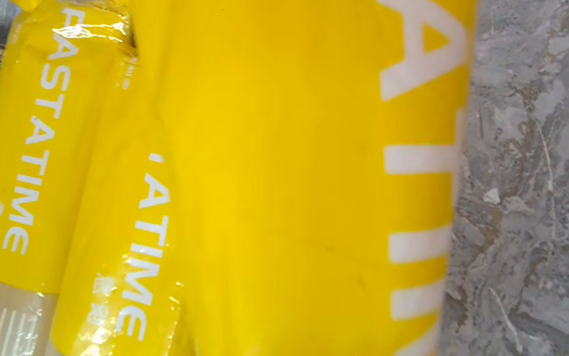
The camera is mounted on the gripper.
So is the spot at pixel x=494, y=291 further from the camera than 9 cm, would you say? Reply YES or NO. YES
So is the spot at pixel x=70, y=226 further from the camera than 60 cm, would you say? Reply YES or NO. NO
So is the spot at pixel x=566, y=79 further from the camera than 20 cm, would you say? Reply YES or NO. NO
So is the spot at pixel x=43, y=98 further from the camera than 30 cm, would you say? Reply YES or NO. NO
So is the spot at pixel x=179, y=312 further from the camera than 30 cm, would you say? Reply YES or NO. NO
